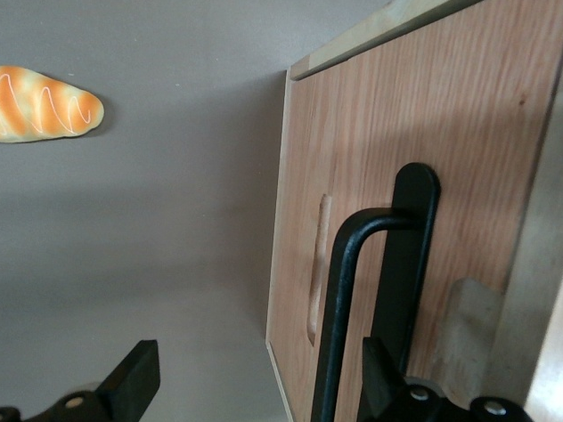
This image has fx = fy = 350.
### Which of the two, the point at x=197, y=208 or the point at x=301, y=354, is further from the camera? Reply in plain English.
Between the point at x=301, y=354 and the point at x=197, y=208, the one that lies farther from the camera is the point at x=197, y=208.

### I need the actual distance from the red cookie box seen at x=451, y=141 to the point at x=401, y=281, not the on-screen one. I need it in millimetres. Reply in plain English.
This photo doesn't show any red cookie box.

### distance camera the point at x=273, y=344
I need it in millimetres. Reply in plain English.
The z-distance from the camera to the point at x=273, y=344 is 411 millimetres.

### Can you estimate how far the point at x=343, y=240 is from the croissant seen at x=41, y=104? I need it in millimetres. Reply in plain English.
Straight-line distance, the croissant seen at x=41, y=104 to the point at x=343, y=240: 301 millimetres.

